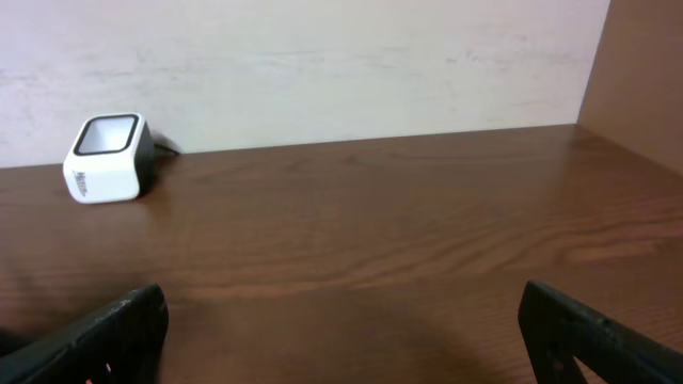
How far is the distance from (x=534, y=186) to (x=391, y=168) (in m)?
0.197

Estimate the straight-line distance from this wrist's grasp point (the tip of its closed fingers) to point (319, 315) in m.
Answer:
0.213

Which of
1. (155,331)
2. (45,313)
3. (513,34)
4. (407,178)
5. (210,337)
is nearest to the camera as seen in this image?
(155,331)

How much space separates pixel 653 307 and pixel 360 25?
479 mm

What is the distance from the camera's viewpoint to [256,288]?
1.062 feet

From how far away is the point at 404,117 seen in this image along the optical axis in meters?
0.604

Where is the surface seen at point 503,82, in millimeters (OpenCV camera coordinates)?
(283, -185, 591)

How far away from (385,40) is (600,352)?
0.539 m

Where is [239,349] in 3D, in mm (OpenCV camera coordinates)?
(-77, 124, 269)

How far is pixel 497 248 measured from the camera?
36.2 centimetres

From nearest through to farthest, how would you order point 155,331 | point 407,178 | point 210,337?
point 155,331, point 210,337, point 407,178

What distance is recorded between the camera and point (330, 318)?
292mm

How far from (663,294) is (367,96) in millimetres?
441

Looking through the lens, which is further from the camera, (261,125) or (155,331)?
(261,125)

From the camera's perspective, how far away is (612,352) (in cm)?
6.5

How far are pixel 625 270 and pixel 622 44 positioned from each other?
41.5cm

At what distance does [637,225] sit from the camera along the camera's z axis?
38.6 cm

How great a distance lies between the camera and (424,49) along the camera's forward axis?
21.62 inches

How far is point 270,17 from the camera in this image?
504mm

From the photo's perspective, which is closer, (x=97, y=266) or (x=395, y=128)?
(x=97, y=266)

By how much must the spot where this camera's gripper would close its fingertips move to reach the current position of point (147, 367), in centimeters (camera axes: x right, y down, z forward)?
(-4.6, 0.9, -1.1)

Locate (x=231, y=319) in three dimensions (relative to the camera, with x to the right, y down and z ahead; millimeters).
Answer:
(-92, 110, 294)

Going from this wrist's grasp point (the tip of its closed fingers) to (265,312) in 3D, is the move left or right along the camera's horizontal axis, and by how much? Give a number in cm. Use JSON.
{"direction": "left", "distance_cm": 6.3}

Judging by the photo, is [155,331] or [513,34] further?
[513,34]

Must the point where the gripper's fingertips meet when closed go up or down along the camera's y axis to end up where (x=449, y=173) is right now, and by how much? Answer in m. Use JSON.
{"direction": "up", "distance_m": 0.060}

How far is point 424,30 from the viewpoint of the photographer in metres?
0.535

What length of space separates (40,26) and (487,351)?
0.673 meters
